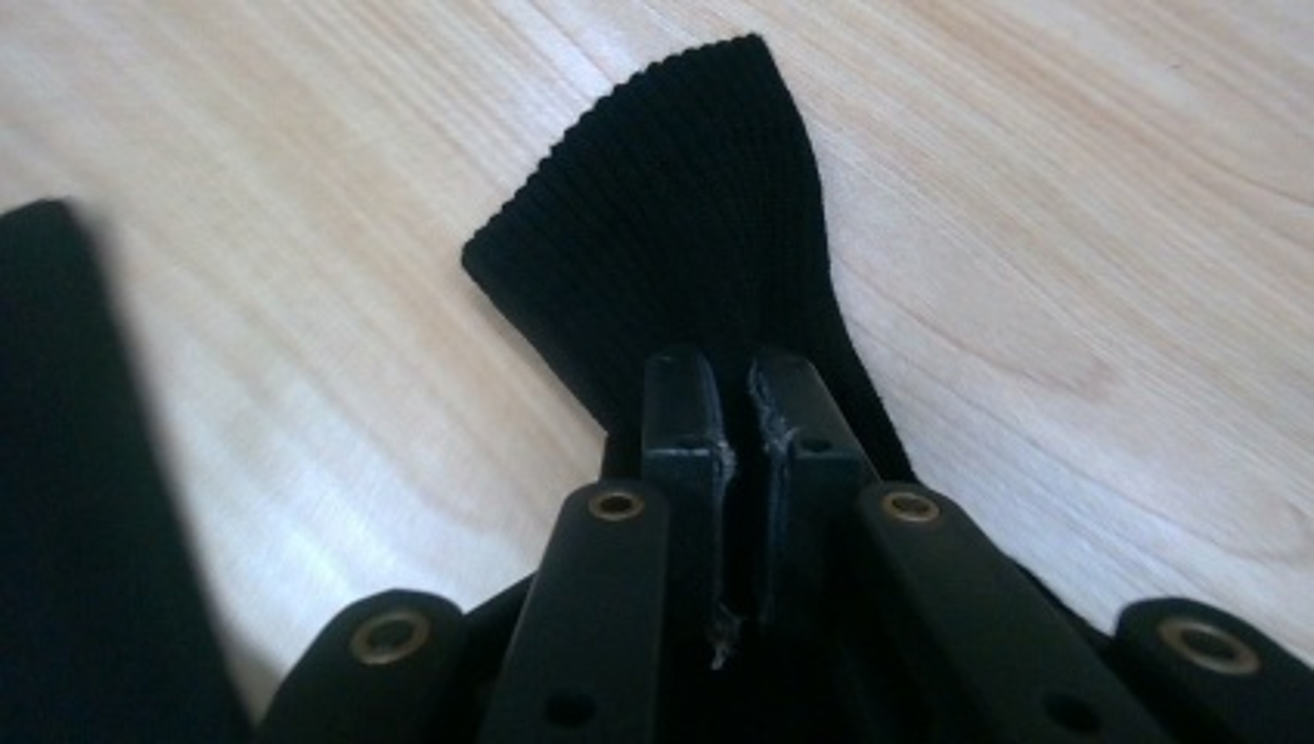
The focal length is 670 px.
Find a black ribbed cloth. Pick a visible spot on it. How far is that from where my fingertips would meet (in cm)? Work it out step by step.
Where the fingertips would meet: at (708, 423), depth ≈ 11.2 cm
Black ribbed cloth: at (649, 249), depth ≈ 10.8 cm
Forward = object depth − fingertip depth = 10.8 − 11.2 = -0.4 cm
Right of the fingertips ≈ -1.0 cm
Down from the fingertips ≈ -2.8 cm
Total distance = √(forward² + right² + down²) = √((-0.4)² + (-1.0)² + (-2.8)²) = 3.0 cm
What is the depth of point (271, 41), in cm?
14.2
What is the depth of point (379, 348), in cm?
12.7
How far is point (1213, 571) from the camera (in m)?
0.115
